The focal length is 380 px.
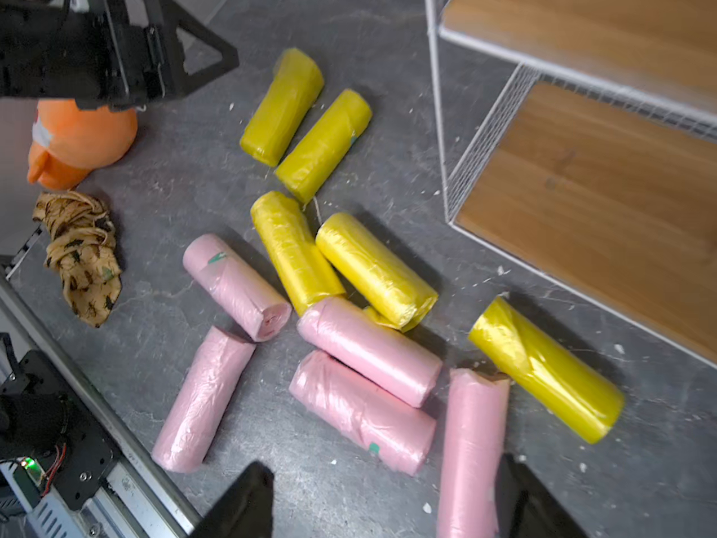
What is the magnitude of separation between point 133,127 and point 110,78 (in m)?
0.312

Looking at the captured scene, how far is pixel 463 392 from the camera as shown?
0.330 metres

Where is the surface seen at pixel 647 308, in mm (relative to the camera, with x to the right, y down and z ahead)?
(268, 34, 328)

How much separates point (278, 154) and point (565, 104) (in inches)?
13.61

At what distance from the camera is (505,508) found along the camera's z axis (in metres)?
0.085

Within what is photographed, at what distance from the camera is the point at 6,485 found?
45.8 centimetres

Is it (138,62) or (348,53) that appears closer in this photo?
(138,62)

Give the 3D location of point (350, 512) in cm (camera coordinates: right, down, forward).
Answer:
(-0.6, 21.7, 36.7)

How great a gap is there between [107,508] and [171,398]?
11.8cm

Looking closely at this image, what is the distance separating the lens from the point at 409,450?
1.065ft

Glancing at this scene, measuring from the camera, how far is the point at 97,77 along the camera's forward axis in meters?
0.287

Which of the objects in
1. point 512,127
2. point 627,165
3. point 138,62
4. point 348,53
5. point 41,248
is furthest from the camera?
point 41,248

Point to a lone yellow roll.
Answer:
[545,372]

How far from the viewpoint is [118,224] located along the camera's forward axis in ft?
1.823

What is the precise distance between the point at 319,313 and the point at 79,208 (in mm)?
383

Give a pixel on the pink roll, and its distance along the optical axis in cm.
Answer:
(472,461), 31.1 cm

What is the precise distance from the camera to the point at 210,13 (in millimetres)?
696

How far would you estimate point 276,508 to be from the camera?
1.276ft

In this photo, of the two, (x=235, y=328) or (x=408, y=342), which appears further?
(x=235, y=328)
